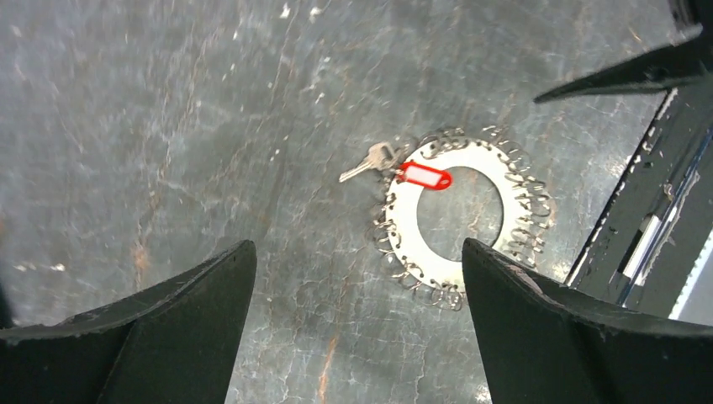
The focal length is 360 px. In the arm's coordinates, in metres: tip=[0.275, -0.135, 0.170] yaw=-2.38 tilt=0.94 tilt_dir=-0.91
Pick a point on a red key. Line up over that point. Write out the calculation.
Red key: at (434, 178)
Going straight down, the gripper lands at: (333, 233)
Offset right in the picture ≈ 0.089 m
Offset up in the picture ≈ 0.048 m
Picture right, in the arm's axes = (cos(yaw), sin(yaw)) = (cos(-2.38), sin(-2.38)) = (-0.724, -0.690)
Picture up, in the arm's axes = (-sin(yaw), cos(yaw)) = (0.690, -0.724)
Move = offset right × picture right + offset up × picture up = 0.089 × (-0.724, -0.690) + 0.048 × (0.690, -0.724) = (-0.031, -0.096) m
New position = tip + move = (0.275, -0.135) + (-0.031, -0.096) = (0.244, -0.231) m
Distance to move = √((-0.031)² + (-0.096)²) = 0.101 m
Lined up to begin with (within 0.02 m)? 0.101 ≥ 0.02, so no
